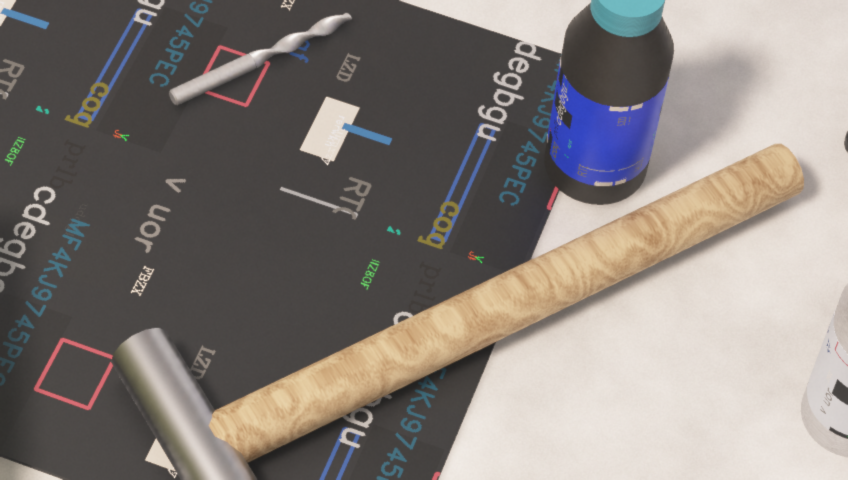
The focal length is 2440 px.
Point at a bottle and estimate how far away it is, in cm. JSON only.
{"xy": [608, 99], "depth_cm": 102.3}
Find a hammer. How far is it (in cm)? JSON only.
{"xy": [436, 328], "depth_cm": 101.8}
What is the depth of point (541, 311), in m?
1.04
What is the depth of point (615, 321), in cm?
105.8
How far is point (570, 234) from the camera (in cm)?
108.2
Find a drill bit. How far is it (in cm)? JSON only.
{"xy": [252, 60], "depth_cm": 111.2}
